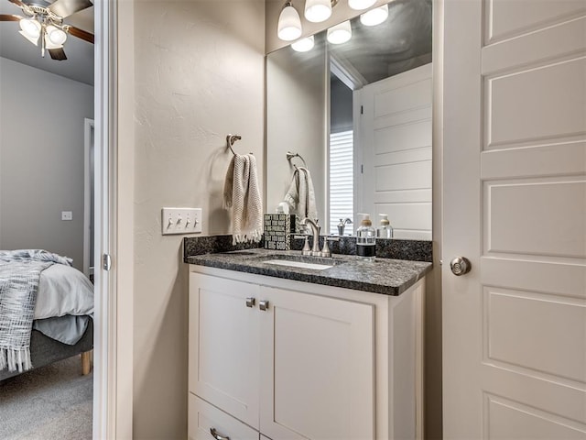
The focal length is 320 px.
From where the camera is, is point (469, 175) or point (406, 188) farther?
point (406, 188)

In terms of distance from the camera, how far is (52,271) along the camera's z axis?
204cm

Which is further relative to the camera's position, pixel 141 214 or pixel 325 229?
pixel 325 229

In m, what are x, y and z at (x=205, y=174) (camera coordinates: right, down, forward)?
(-0.42, -0.22, 1.53)

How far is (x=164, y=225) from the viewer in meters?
1.37

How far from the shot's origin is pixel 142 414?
4.34 feet

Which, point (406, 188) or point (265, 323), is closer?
point (265, 323)

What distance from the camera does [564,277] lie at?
3.19 feet

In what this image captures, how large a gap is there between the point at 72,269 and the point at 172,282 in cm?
124

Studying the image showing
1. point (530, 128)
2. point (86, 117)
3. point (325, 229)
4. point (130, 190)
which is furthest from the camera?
point (86, 117)

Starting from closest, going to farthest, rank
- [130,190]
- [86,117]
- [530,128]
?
1. [530,128]
2. [130,190]
3. [86,117]

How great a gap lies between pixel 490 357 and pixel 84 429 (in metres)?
1.88

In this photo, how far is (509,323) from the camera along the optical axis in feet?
3.50

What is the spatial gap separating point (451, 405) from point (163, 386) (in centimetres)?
117

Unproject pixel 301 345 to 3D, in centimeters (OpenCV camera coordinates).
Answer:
(3, 41, 105)

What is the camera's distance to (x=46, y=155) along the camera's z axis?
366 cm

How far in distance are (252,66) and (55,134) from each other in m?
3.23

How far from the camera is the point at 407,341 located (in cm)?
106

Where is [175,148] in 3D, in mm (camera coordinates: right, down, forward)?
(-520, -314, 1408)

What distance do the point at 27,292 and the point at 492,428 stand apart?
7.62ft

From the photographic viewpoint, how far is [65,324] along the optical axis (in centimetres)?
195

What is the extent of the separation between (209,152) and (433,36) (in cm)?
110

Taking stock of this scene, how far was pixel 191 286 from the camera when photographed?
1.44m
